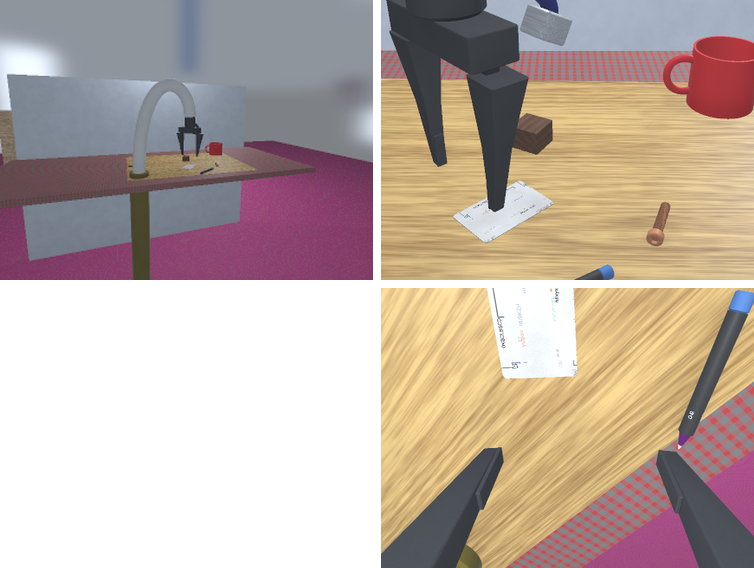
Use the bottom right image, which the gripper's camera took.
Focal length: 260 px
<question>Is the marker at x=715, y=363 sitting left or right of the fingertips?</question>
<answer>right</answer>
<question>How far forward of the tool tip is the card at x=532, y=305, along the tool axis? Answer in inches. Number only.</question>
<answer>2.9</answer>
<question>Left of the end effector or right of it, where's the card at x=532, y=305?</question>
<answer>left</answer>
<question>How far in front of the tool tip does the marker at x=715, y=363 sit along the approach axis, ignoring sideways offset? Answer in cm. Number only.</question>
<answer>6.4</answer>
